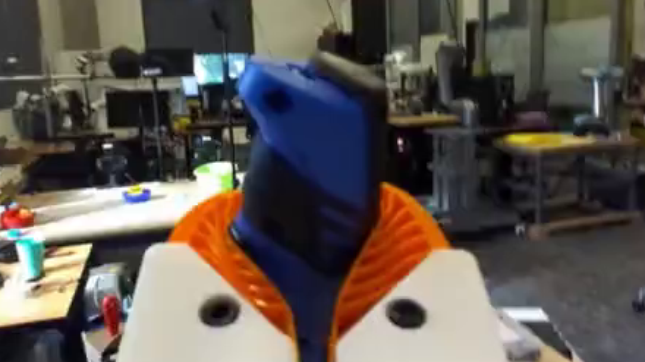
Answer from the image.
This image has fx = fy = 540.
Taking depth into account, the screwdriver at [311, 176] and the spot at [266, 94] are 0.03 metres apart.
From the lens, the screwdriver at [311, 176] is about 0.16 metres away.
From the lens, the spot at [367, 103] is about 0.15 metres away.
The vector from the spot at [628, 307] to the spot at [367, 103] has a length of 3.41 metres.
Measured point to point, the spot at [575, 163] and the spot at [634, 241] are 1.18 metres apart.
